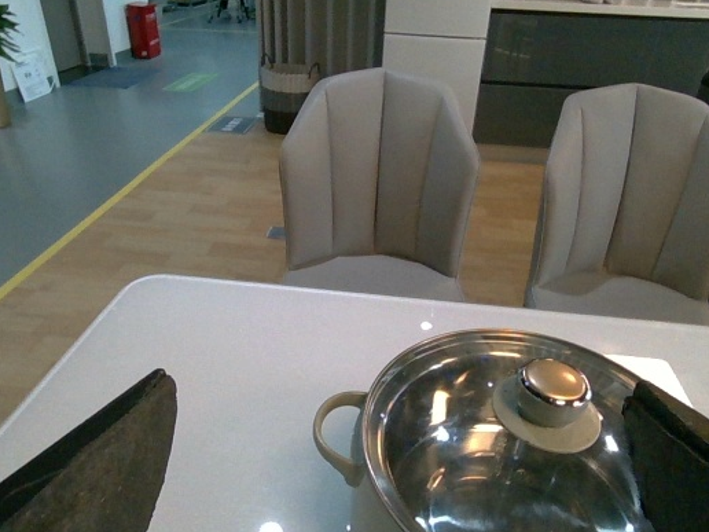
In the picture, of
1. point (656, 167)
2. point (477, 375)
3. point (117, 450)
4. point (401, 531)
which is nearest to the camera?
point (117, 450)

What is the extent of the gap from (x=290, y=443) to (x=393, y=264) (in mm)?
950

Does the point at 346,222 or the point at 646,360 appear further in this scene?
the point at 346,222

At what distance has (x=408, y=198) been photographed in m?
1.43

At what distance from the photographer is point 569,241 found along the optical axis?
1371 mm

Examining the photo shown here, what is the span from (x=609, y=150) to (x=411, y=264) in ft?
1.80

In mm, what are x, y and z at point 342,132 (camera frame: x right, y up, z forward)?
(-29, 331, 1373)

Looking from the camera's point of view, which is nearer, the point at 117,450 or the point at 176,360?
the point at 117,450

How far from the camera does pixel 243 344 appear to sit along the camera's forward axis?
694 mm

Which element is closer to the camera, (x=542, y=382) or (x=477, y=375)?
(x=542, y=382)

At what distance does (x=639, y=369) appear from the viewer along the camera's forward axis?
68.2 cm

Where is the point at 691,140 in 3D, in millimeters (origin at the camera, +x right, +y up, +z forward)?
(790, 292, 1290)

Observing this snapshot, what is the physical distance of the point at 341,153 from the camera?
1.39 meters

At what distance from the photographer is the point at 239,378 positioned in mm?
637

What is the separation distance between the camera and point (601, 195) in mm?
1340

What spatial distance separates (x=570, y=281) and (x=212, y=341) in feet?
3.43

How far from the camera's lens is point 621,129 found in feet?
4.29

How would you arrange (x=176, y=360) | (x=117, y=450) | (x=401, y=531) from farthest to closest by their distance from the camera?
(x=176, y=360), (x=401, y=531), (x=117, y=450)

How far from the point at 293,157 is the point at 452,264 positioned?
0.48m

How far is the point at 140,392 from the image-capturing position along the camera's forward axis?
89 mm

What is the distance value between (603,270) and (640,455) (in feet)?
4.94

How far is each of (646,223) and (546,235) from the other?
266 mm

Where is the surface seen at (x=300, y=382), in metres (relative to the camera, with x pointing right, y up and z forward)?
(-0.063, -0.135, 0.633)
